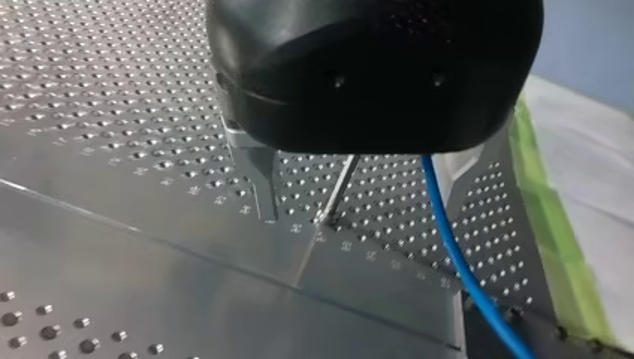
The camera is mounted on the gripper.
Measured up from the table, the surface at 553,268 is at 0 cm.
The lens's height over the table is 23 cm.
